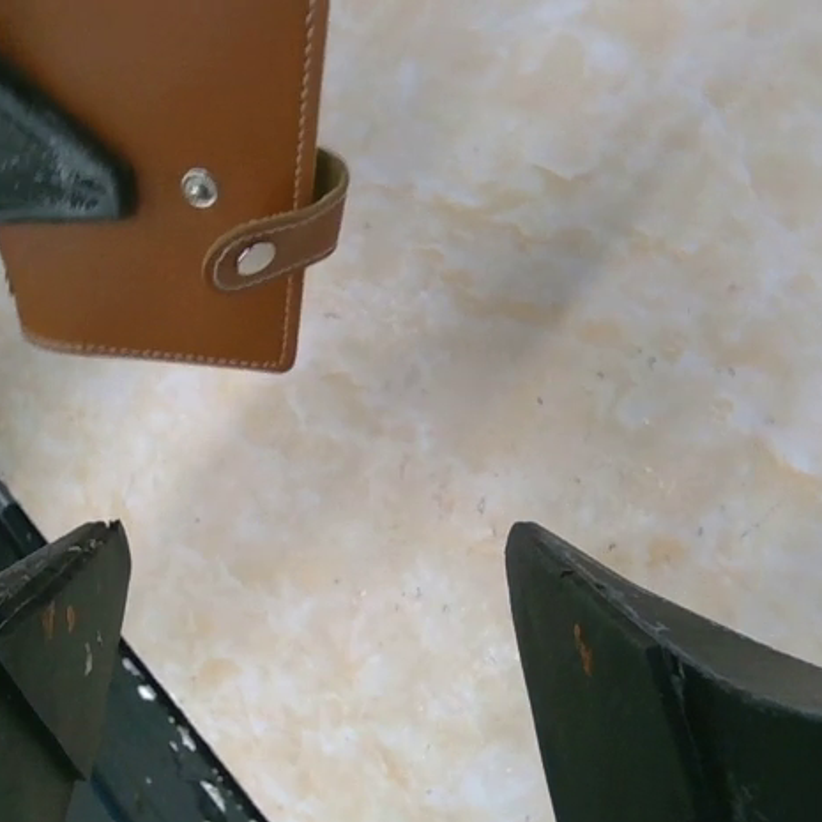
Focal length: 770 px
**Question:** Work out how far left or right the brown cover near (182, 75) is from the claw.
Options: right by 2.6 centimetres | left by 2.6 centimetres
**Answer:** left by 2.6 centimetres

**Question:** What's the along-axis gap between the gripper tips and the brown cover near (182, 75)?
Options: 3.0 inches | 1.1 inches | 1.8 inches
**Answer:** 3.0 inches

